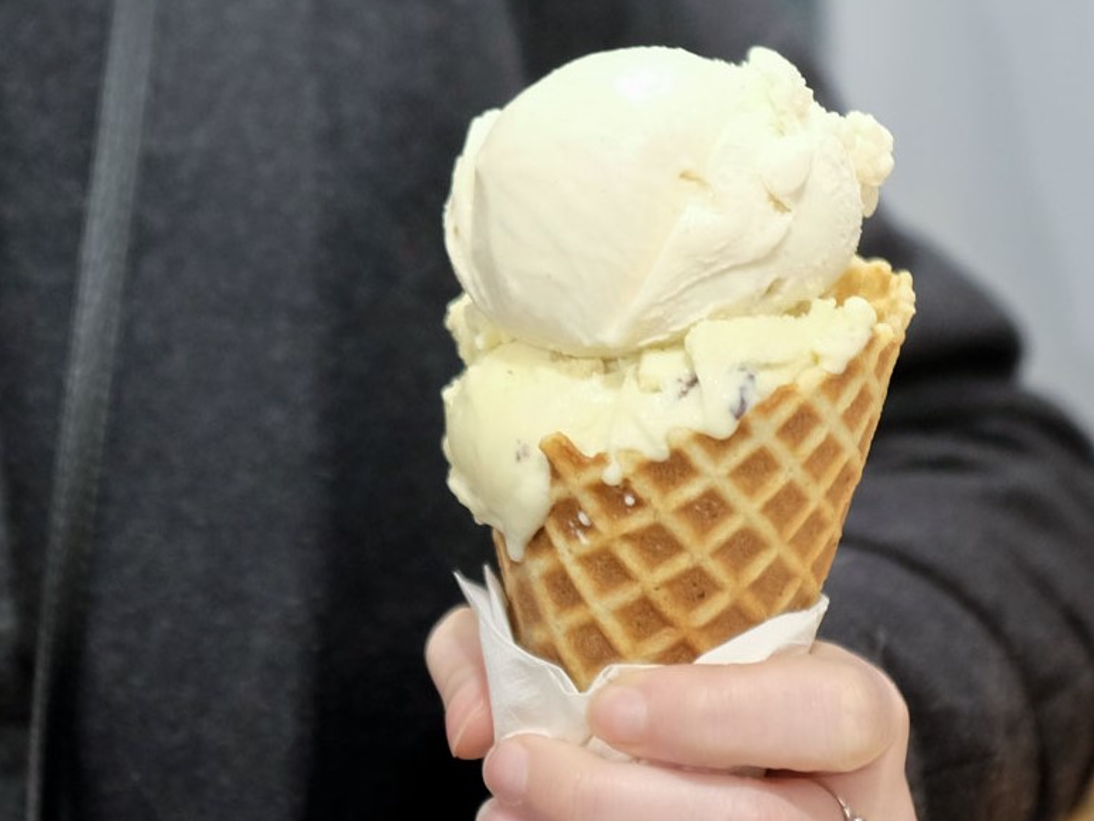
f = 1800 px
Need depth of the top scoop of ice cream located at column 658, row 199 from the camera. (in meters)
Approx. 0.272 meters.
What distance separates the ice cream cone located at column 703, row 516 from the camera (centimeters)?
Approx. 28.6 centimeters.
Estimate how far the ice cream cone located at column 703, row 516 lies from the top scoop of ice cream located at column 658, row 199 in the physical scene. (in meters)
Approx. 0.051 meters.
